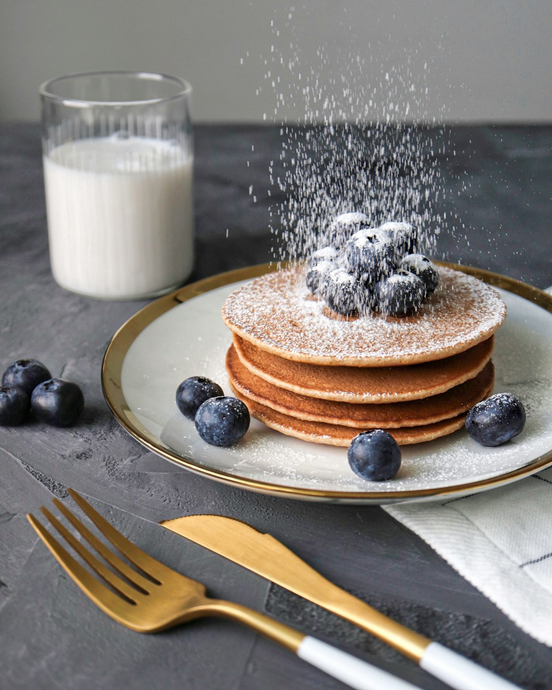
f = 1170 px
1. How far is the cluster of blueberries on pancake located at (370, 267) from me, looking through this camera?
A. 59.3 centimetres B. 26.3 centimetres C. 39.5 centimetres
C
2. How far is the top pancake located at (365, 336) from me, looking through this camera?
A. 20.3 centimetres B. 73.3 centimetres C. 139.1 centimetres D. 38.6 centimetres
D
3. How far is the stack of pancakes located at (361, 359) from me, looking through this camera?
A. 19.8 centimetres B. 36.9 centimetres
B
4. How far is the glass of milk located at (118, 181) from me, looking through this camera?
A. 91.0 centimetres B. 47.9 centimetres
B
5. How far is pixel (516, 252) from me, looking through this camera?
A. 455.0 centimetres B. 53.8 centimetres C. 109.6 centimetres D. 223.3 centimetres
B
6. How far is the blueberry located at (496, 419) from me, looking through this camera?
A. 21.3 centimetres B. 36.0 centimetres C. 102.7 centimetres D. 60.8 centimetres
B
